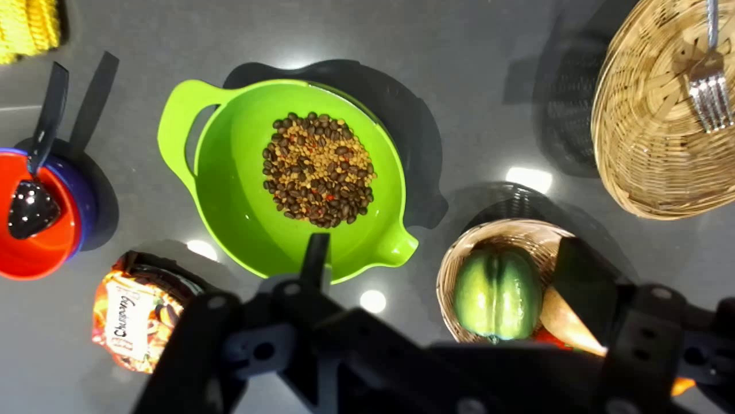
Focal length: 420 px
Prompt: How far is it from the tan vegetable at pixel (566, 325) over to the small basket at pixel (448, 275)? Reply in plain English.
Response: Best guess: 11.4 cm.

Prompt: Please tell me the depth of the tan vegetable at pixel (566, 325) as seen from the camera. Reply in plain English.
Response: Around 38.6 cm.

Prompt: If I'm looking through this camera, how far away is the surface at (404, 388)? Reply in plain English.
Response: 7.4 cm.

